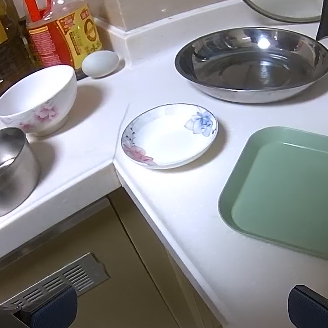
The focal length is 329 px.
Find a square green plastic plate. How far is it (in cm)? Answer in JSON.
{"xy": [304, 193], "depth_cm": 28.3}
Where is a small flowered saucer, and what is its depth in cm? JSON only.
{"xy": [169, 135], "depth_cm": 36.4}
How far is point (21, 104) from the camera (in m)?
0.424
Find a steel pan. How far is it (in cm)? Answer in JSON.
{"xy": [253, 63], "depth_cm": 42.4}
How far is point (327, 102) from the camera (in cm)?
36.3
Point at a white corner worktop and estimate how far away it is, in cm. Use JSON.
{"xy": [78, 169], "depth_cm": 35.7}
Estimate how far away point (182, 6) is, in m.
0.486
